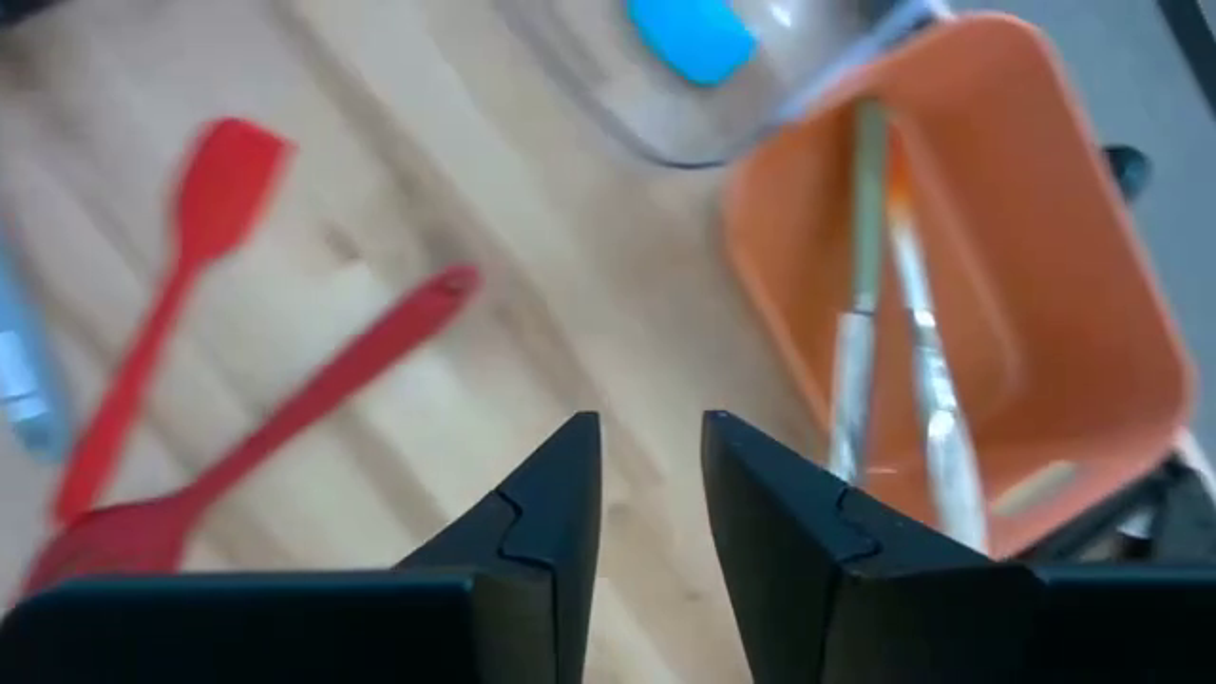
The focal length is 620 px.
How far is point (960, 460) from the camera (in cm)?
26.5
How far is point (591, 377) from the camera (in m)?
0.312
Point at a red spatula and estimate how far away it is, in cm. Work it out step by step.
Position in the image: (234, 168)
Opposite edges: (72, 520), (254, 125)
Apparent size = √((254 - 72)² + (520 - 125)²) = 435 px
Physical size ≈ 20.4 cm
Distance from the camera = focal length · physical size / apparent size = 620 · 20.4 / 435 = 29.1 cm
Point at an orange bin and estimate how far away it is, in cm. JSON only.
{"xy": [1070, 367], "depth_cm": 29.9}
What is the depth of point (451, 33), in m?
0.292
